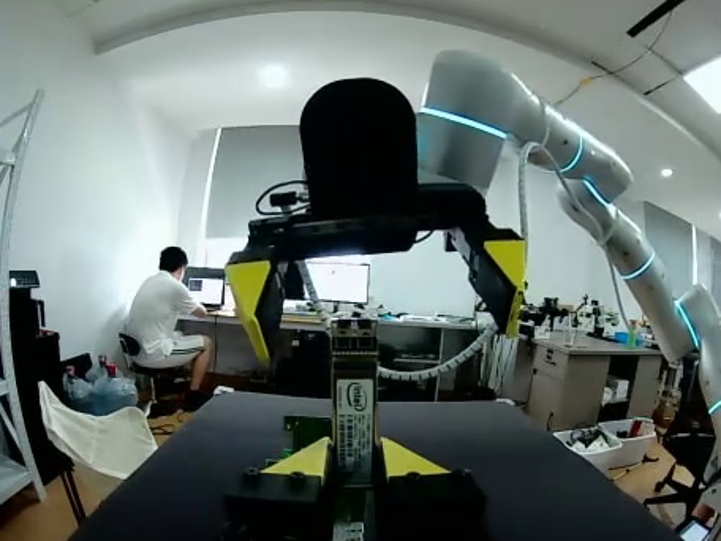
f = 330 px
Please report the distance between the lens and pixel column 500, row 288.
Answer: 0.12 m
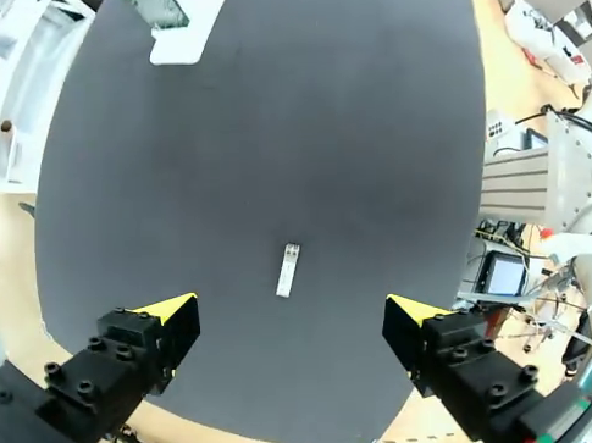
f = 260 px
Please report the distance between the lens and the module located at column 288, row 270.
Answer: 0.27 m
